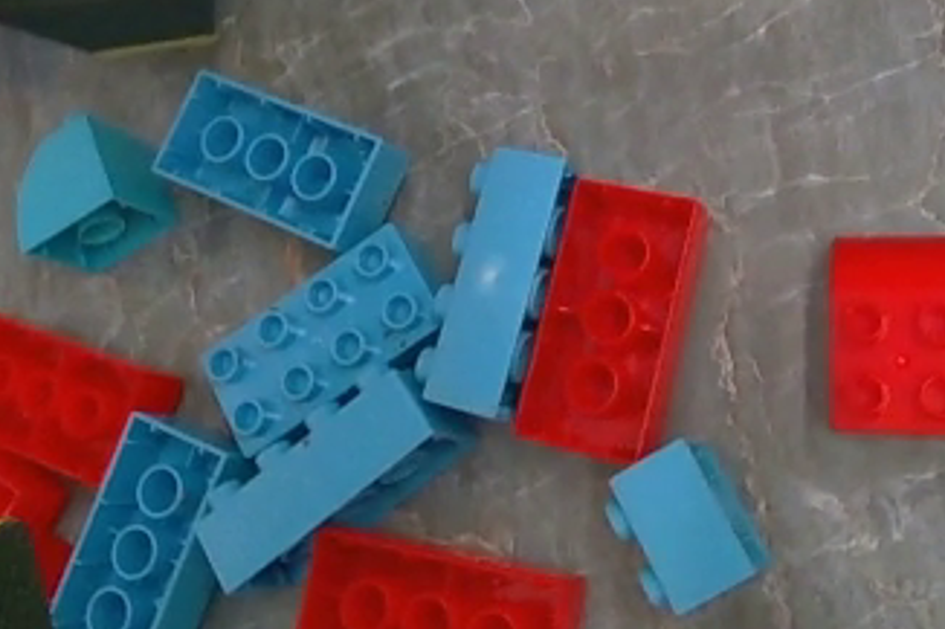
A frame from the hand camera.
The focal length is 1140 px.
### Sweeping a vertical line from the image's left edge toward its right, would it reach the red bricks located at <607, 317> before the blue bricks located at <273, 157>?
No

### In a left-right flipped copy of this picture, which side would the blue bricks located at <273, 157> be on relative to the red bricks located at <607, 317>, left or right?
Right

